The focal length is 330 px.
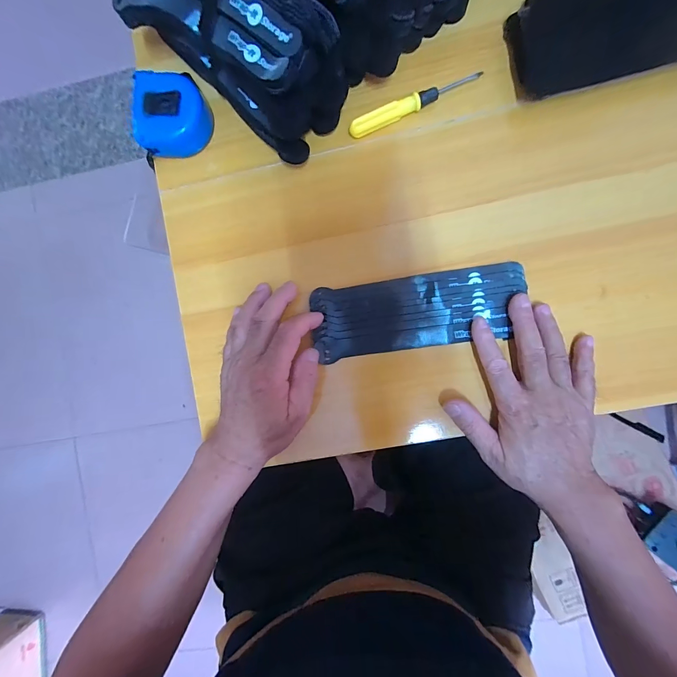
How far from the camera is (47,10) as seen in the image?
1.397 m

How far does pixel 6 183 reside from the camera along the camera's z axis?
0.920 meters

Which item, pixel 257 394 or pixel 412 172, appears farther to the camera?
pixel 412 172

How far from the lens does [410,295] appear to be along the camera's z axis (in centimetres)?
32.3

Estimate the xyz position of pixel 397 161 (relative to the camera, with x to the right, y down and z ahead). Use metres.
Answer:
(0.057, -0.170, 0.319)

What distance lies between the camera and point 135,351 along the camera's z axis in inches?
43.34

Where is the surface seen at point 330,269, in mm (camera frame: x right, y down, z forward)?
(-8, -68, 324)

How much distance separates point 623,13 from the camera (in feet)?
0.923

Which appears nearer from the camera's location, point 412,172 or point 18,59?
point 412,172

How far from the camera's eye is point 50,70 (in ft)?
4.940

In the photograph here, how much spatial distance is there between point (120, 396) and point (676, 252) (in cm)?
132.5

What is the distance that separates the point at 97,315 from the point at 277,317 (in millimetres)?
1015

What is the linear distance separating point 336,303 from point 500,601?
0.413 meters

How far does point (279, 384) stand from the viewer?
27.7 cm

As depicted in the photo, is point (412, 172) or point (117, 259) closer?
point (412, 172)

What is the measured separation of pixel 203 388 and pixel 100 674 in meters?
0.225

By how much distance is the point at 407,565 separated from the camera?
43.0 centimetres

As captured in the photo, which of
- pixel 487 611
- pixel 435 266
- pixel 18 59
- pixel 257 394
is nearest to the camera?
pixel 257 394

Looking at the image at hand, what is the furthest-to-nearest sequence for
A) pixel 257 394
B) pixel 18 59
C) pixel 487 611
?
pixel 18 59 → pixel 487 611 → pixel 257 394

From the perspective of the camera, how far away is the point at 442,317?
1.047 ft

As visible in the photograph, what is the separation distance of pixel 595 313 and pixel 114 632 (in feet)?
1.580

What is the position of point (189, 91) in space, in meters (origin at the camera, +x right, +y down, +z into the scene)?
(-0.139, -0.231, 0.309)

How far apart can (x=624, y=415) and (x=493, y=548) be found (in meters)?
0.341
